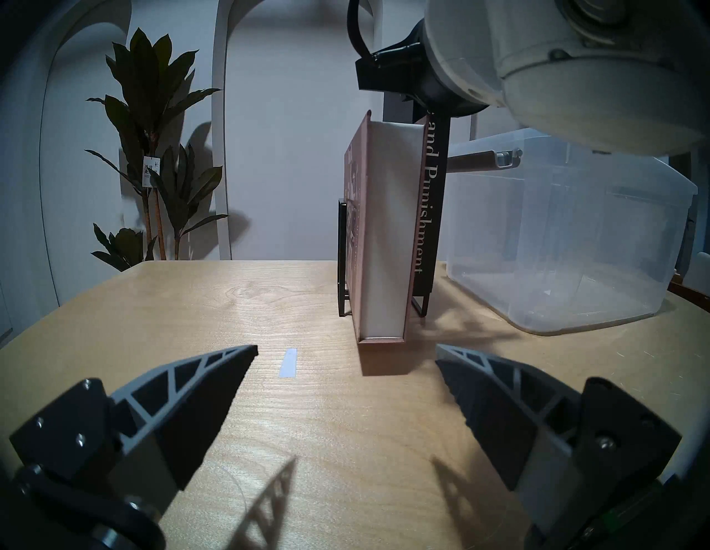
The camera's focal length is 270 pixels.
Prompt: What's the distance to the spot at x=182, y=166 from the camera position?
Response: 1082 millimetres.

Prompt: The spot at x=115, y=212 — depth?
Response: 1325 millimetres.

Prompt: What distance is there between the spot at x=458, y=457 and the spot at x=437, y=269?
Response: 428 millimetres.

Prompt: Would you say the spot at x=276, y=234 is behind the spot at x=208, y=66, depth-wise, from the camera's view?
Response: Yes.

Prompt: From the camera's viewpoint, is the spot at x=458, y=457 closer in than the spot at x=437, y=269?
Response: Yes.

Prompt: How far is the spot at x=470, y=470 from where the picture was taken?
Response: 145 millimetres.

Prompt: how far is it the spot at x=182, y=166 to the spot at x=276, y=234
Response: 591 millimetres.

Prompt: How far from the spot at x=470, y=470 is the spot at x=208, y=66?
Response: 1586 millimetres.

